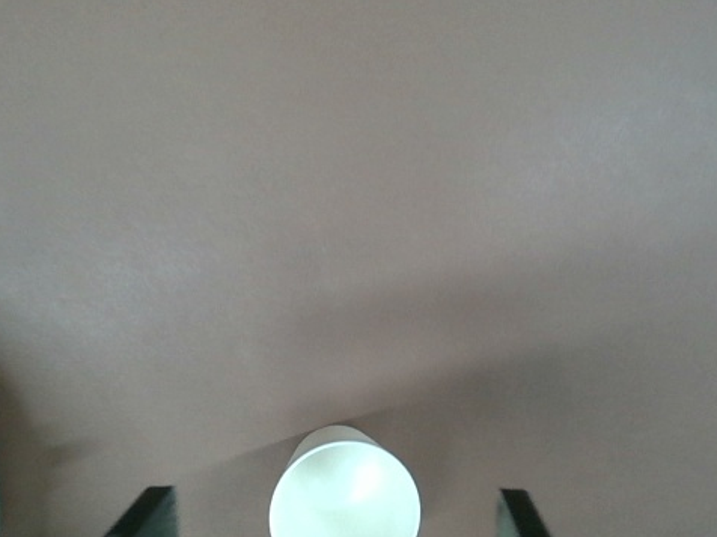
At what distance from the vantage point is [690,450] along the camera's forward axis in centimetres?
39.6

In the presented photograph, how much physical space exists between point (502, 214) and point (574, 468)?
18.0cm

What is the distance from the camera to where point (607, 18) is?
40.3cm

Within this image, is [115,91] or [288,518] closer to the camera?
[288,518]

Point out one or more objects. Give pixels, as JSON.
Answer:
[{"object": "cup", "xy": [342, 515]}]

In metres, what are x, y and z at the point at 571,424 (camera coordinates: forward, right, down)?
(0.387, 0.145, 0.107)

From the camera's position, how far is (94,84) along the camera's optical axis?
36.6cm

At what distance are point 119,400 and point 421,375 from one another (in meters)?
0.190

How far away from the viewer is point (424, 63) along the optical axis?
38.8cm

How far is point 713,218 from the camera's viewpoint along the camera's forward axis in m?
0.405

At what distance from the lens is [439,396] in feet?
1.244

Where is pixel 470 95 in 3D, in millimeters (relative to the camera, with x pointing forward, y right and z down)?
(390, 74, -114)

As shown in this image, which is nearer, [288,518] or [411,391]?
[288,518]

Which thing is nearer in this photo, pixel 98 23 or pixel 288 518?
pixel 288 518

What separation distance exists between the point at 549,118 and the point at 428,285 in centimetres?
14.0

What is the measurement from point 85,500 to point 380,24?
0.353 meters

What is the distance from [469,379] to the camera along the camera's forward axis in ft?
1.252

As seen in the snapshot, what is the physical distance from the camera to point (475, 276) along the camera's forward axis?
15.16 inches
